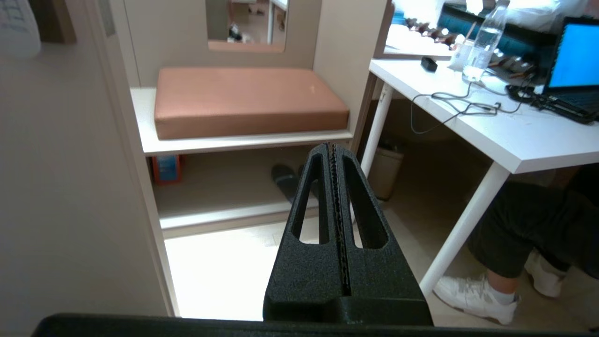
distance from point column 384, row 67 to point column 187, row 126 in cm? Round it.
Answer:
About 67 cm.
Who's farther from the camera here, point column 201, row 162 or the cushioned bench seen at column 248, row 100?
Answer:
Point column 201, row 162.
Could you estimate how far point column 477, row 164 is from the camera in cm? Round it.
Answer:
About 191 cm.
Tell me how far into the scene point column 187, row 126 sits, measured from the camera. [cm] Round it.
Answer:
About 100 cm.
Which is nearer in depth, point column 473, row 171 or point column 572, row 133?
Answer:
Point column 572, row 133.
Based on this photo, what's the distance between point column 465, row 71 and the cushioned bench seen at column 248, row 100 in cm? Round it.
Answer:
About 73 cm.
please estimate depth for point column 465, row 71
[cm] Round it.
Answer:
About 93 cm.
